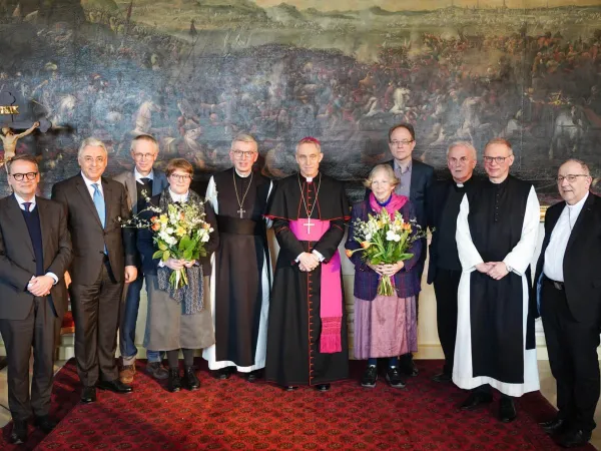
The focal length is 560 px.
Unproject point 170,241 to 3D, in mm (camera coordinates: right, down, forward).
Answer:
(-1083, 130, 4652)

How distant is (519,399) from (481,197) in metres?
1.87

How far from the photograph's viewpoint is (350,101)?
20.5ft

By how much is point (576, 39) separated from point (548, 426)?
13.9ft

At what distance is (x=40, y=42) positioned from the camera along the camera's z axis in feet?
20.4

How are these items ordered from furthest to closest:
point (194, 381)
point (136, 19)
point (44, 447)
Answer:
point (136, 19), point (194, 381), point (44, 447)

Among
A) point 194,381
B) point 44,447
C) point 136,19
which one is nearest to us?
point 44,447

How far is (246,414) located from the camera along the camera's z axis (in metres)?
4.61

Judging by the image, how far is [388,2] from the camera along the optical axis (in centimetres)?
616

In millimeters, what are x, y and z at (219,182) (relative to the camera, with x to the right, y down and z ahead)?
(-779, -411, 5383)

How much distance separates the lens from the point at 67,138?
6285mm

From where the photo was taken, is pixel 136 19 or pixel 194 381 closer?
pixel 194 381

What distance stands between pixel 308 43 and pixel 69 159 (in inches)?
117

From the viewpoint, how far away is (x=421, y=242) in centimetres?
516

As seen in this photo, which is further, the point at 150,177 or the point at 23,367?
the point at 150,177

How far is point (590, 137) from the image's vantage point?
6.29 m

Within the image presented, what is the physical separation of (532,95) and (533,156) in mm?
680

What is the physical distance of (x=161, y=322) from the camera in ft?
16.5

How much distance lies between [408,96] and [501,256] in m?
2.41

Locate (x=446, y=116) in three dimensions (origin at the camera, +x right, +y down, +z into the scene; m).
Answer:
(1.64, -1.22, 6.25)

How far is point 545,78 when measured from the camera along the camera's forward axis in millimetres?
6215

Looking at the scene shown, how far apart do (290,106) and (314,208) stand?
1.58 metres
